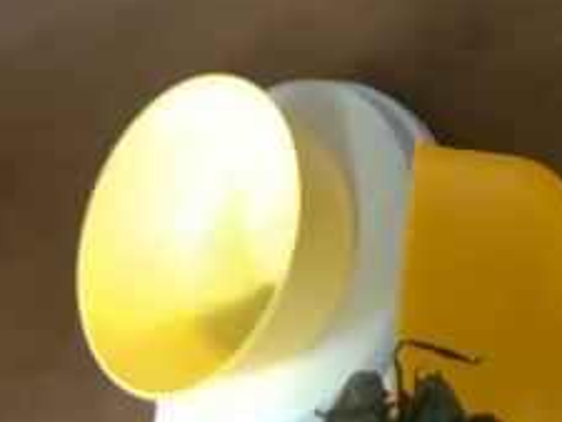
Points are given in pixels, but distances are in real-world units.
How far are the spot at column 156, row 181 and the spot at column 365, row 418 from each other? 284 mm.
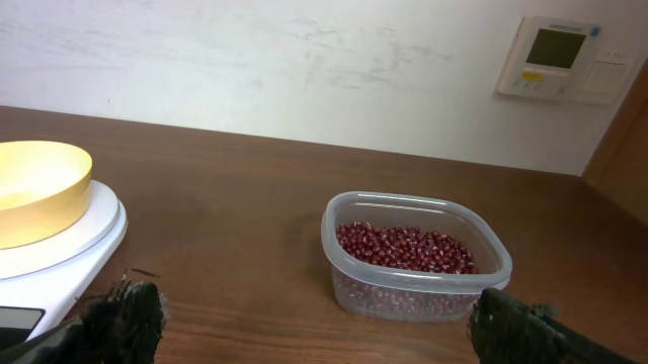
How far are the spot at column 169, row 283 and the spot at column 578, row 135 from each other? 733 mm.
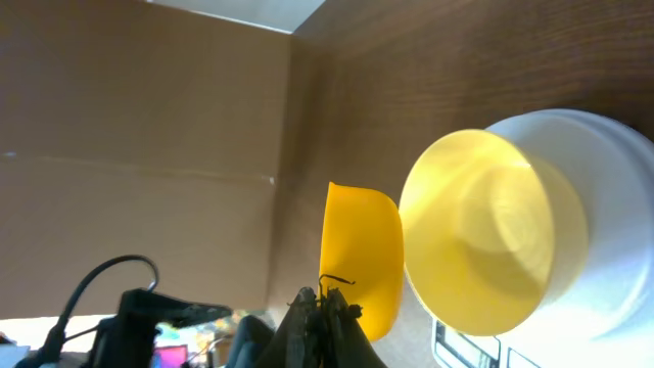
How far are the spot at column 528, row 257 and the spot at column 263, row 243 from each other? 849 mm.
